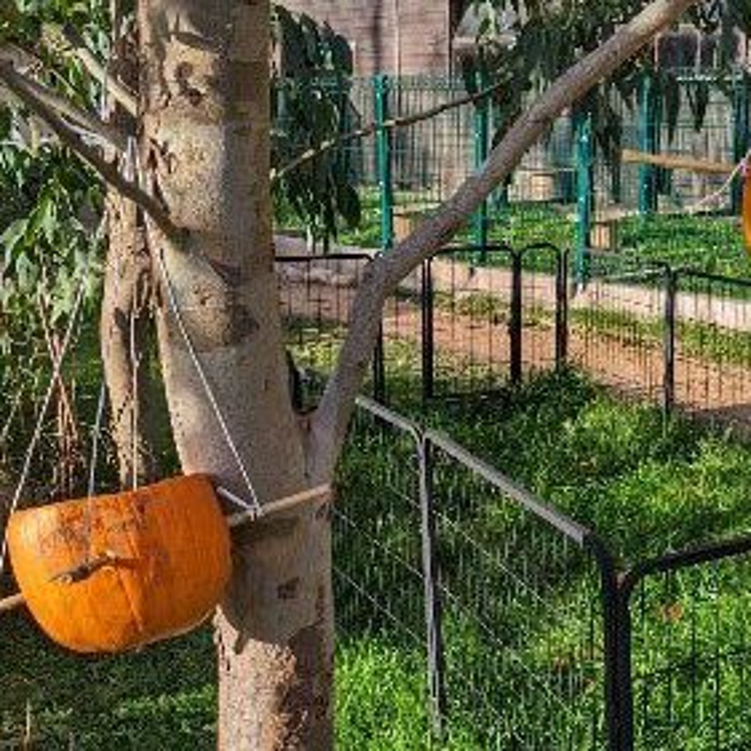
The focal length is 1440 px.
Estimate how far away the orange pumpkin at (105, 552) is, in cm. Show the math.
Opposite edges: (17, 589), (232, 544)
Real size ≈ 29.5 cm
Size in the image = √((232 − 17)² + (589 − 544)²) = 220 px
Depth = focal length × real size ÷ size in the image = 1440 × 29.5 ÷ 220 = 193.1 cm
